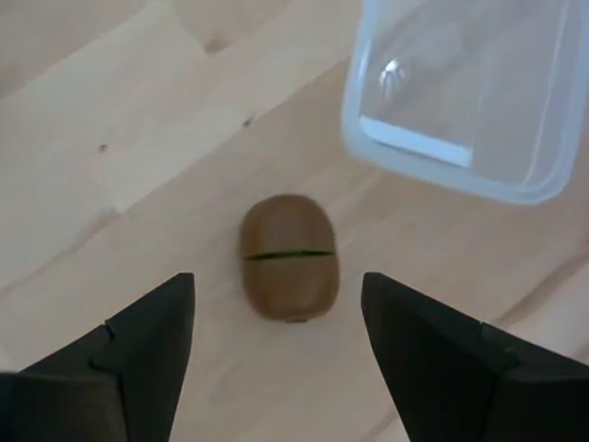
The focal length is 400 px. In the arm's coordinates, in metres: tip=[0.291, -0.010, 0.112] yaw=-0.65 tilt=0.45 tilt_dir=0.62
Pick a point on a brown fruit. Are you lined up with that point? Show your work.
Brown fruit: pixel (291, 257)
Where the gripper would land: (240, 277)
Offset right in the image ≈ 0.022 m
Offset up in the image ≈ 0.011 m
Image right, in the arm's axes = (cos(yaw), sin(yaw)) = (cos(-0.65), sin(-0.65)) = (0.796, -0.605)
Image up, in the arm's axes = (-sin(yaw), cos(yaw)) = (0.605, 0.796)
Move = offset right × image right + offset up × image up = 0.022 × (0.796, -0.605) + 0.011 × (0.605, 0.796) = (0.024, -0.005) m
Target = tip + move = (0.291, -0.010) + (0.024, -0.005) = (0.315, -0.015) m
Distance to move = √(0.024² + (-0.005)²) = 0.025 m
Lined up (within 0.02 m)? 0.025 ≥ 0.02, so no
